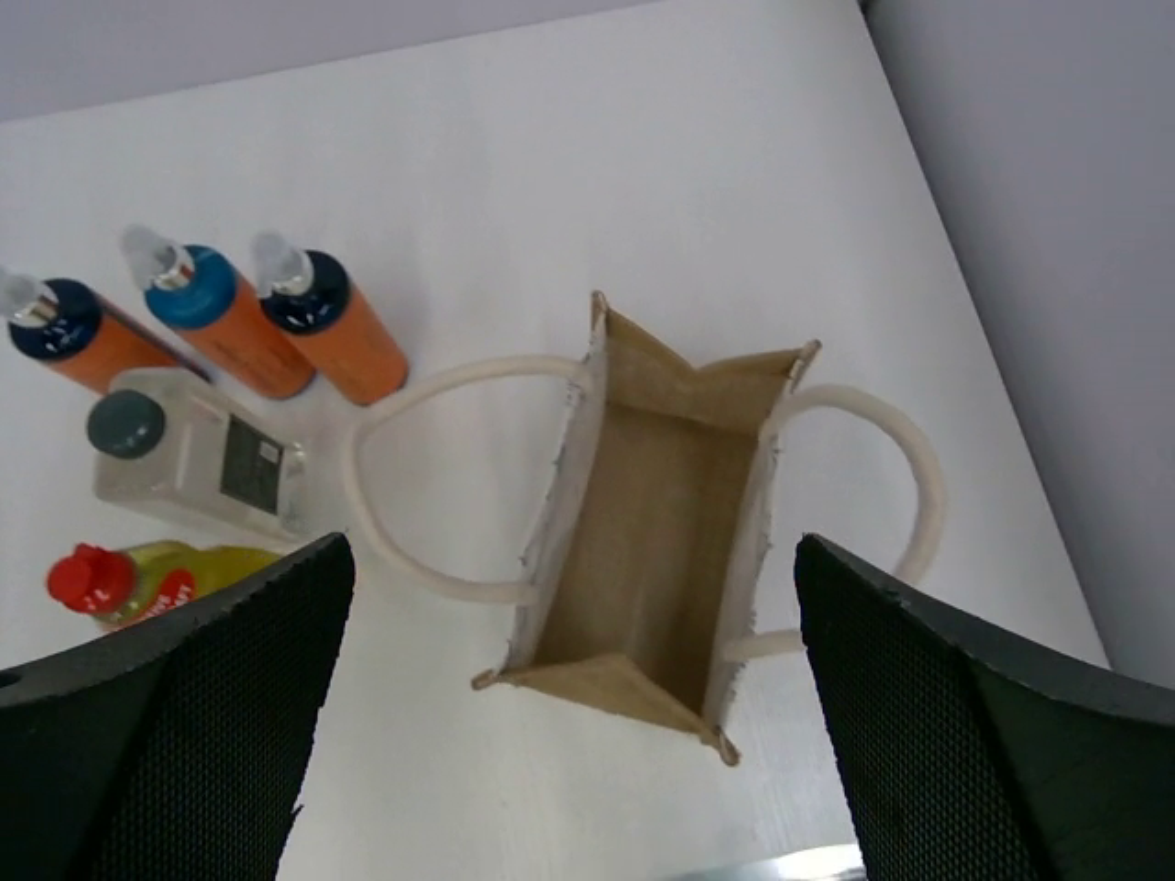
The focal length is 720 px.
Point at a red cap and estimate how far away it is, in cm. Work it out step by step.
Pixel: (92, 579)
Edges: (91, 546), (91, 612)
Size in pixels = 612 - 546 = 66 px
Real size ≈ 3.0 cm
Distance from the camera = focal length × real size / size in pixels = 720 × 3.0 / 66 = 32.7 cm
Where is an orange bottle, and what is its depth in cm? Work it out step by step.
Pixel: (313, 298)
Edges: (290, 342), (357, 288)
Size in pixels = √((357 - 290)² + (342 - 288)²) = 86 px
Real size ≈ 5.2 cm
Distance from the camera = focal length × real size / size in pixels = 720 × 5.2 / 86 = 43.5 cm
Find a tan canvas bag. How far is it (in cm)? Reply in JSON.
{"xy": [643, 560], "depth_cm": 50.1}
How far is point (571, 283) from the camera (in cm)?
56.9
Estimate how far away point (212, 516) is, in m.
0.418
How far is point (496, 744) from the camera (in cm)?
47.8
